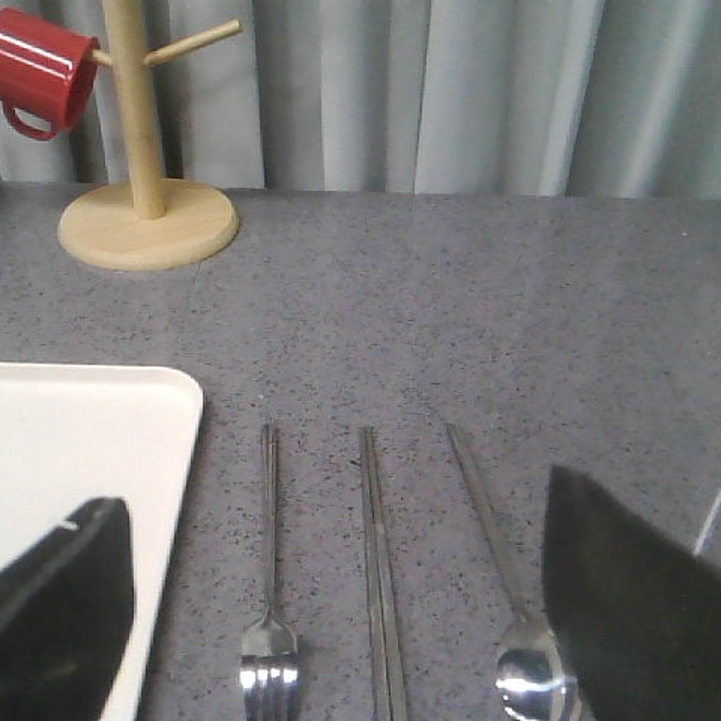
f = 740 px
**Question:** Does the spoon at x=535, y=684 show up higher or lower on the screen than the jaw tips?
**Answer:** lower

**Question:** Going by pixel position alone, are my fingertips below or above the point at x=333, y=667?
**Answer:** above

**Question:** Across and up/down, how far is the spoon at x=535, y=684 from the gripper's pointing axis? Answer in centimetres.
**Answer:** right by 8.5 centimetres, then down by 18.1 centimetres

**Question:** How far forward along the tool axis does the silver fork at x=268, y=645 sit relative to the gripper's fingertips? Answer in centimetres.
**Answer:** roughly 16.5 centimetres

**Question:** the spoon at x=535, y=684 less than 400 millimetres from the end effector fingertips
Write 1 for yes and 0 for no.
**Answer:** 1

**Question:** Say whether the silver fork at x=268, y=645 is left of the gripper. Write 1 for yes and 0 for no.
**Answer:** 1

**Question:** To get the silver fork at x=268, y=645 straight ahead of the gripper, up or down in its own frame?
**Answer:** down

